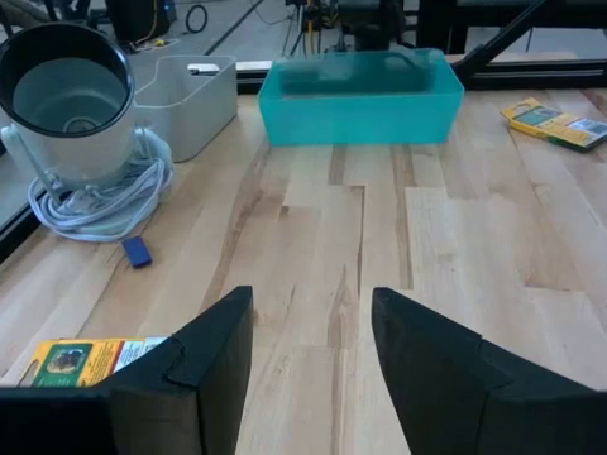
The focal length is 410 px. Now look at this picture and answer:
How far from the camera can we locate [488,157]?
522 mm

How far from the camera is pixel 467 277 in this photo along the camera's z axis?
357mm

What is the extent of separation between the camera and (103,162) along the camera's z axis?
39.1 cm

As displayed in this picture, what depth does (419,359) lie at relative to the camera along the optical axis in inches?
3.14

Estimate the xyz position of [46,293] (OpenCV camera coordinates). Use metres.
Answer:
(-0.233, 0.060, 0.353)

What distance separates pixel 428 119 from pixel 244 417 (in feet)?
1.383

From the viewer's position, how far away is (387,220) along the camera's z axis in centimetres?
42.5

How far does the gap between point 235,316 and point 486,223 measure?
384 millimetres

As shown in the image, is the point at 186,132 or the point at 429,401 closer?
the point at 429,401

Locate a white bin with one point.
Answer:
(183,95)

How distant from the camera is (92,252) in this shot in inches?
15.67

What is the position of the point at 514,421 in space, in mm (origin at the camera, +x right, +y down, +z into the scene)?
(27, 25, 54)

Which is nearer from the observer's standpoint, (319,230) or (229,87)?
(319,230)

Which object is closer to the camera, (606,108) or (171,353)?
(171,353)

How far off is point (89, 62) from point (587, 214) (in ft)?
1.651

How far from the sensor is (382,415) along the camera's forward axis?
262 mm

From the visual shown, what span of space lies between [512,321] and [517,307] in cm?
1.7

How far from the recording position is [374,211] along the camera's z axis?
439 mm
